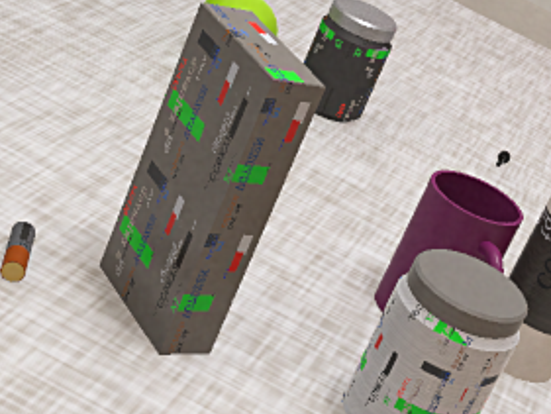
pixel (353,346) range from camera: 939 mm
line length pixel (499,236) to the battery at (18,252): 312 mm
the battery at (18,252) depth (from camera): 860 mm
